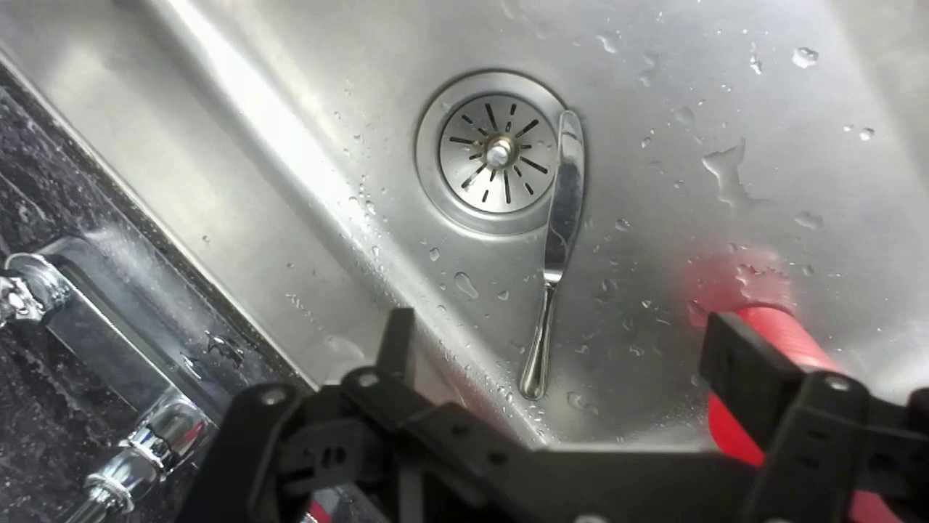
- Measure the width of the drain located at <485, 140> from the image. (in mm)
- Approximately 95mm
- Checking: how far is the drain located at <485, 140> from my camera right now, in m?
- Approximately 0.357m
